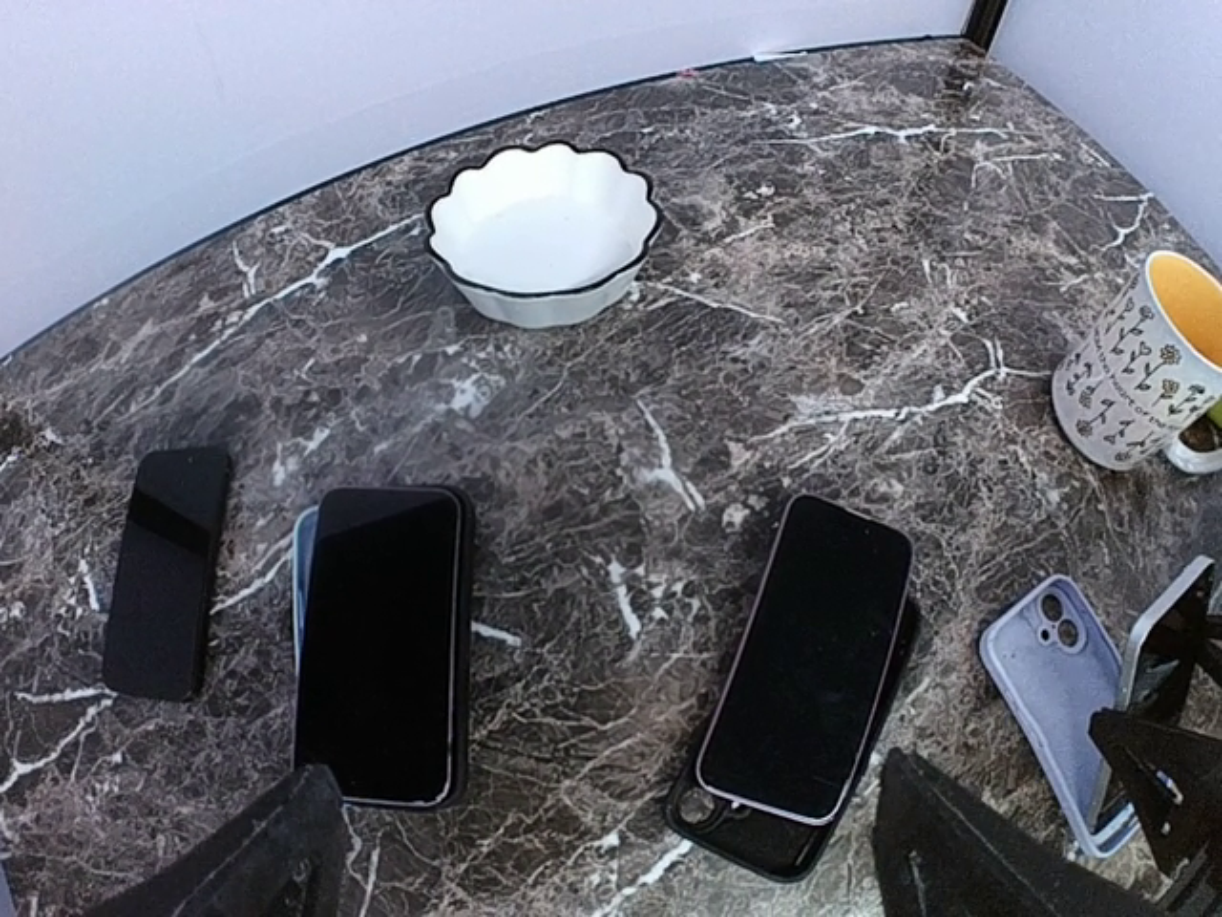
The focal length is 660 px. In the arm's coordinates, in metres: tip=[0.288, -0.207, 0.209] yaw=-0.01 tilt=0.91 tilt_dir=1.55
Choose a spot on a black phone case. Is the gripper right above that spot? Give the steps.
Black phone case: pixel (770, 845)
Spot straight below the gripper: (602, 794)
Gap right in the picture: about 0.073 m
Gap up in the picture: about -0.027 m
Picture right, in the arm's axes = (cos(yaw), sin(yaw)) = (cos(-0.01), sin(-0.01)) = (1.000, -0.010)
Picture up, in the arm's axes = (-sin(yaw), cos(yaw)) = (0.010, 1.000)
Move = gap right * picture right + gap up * picture up = 0.073 * (1.000, -0.010) + (-0.027) * (0.010, 1.000) = (0.073, -0.028) m
New position = tip + move = (0.288, -0.207) + (0.073, -0.028) = (0.361, -0.235) m
Length of the move = sqrt(0.073^2 + (-0.028)^2) = 0.078 m
Lined up (within 0.02 m)? 0.078 >= 0.02, so no
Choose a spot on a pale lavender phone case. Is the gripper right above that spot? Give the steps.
Pale lavender phone case: pixel (1054, 677)
Spot straight below the gripper: (602, 794)
Gap right in the picture: about 0.241 m
Gap up in the picture: about 0.031 m
Picture right, in the arm's axes = (cos(yaw), sin(yaw)) = (cos(-0.01), sin(-0.01)) = (1.000, -0.010)
Picture up, in the arm's axes = (-sin(yaw), cos(yaw)) = (0.010, 1.000)
Move = gap right * picture right + gap up * picture up = 0.241 * (1.000, -0.010) + 0.031 * (0.010, 1.000) = (0.241, 0.029) m
New position = tip + move = (0.288, -0.207) + (0.241, 0.029) = (0.529, -0.178) m
Length of the move = sqrt(0.241^2 + 0.029^2) = 0.243 m
Lined up (within 0.02 m)? 0.243 >= 0.02, so no
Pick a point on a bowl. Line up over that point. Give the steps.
Bowl: pixel (541, 234)
Spot straight below the gripper: (602, 794)
Gap right in the picture: about -0.035 m
Gap up in the picture: about 0.326 m
Picture right, in the arm's axes = (cos(yaw), sin(yaw)) = (cos(-0.01), sin(-0.01)) = (1.000, -0.010)
Picture up, in the arm's axes = (-sin(yaw), cos(yaw)) = (0.010, 1.000)
Move = gap right * picture right + gap up * picture up = -0.035 * (1.000, -0.010) + 0.326 * (0.010, 1.000) = (-0.032, 0.326) m
New position = tip + move = (0.288, -0.207) + (-0.032, 0.326) = (0.256, 0.119) m
Length of the move = sqrt((-0.032)^2 + 0.326^2) = 0.328 m
Lined up before the move (within 0.02 m)? 0.328 >= 0.02, so no
